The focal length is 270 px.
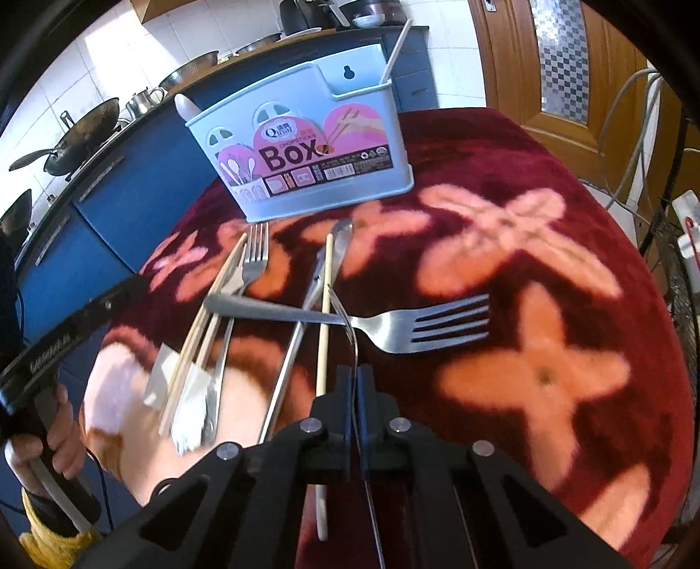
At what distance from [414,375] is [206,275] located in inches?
8.32

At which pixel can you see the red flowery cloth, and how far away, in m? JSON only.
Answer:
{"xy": [549, 245], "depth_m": 0.148}

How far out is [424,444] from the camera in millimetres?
66

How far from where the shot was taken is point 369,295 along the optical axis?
0.537ft

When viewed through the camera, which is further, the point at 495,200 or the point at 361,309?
the point at 495,200

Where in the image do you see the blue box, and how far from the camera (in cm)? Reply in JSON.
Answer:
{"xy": [307, 144], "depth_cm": 20.7}

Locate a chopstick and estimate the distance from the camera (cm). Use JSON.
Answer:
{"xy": [323, 347], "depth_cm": 14.3}

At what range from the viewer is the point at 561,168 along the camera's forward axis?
0.695 ft

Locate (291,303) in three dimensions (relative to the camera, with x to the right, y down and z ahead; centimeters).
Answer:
(-3.9, 1.2, 17.7)

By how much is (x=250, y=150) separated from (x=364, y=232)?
13.2 centimetres

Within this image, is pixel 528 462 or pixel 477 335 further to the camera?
pixel 477 335

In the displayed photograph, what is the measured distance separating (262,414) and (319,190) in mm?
199

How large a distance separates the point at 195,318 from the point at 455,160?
302mm

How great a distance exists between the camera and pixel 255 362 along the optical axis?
0.508ft

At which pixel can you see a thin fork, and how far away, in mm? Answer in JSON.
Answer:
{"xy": [350, 322], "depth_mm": 152}

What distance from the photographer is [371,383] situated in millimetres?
102

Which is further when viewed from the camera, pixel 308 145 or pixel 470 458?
pixel 308 145

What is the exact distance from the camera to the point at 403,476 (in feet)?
0.203

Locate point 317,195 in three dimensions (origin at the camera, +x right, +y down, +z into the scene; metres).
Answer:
(-0.031, -0.086, 0.251)

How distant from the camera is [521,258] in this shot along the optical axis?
0.484ft

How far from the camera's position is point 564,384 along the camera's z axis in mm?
93
